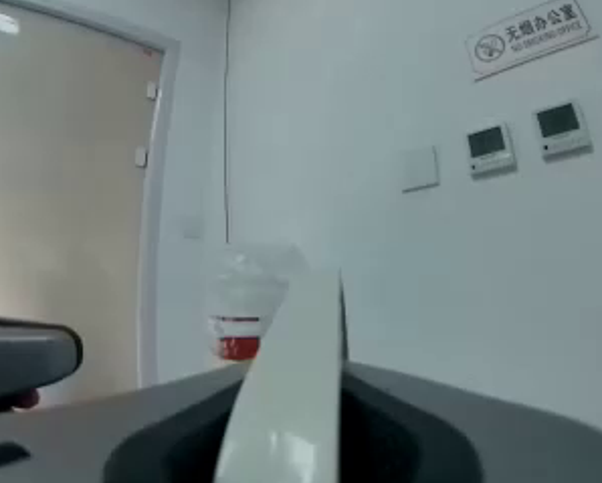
How far is the strip near (285, 453) away from point (112, 132) in cm? -> 144.1
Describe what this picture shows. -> A low view of an office corner shows a door, white walls with control panels and a sign, and a pale upright object in front of a clear plastic item with a red label.
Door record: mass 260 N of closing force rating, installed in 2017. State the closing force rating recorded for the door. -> The door's closing force rating is 260 N.
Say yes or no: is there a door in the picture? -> Yes, there is a door.
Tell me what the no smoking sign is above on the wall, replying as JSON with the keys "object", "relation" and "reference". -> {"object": "no smoking sign", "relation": "above", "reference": "two wall-mounted control panels with dark screens"}
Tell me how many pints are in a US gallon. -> 8 pints
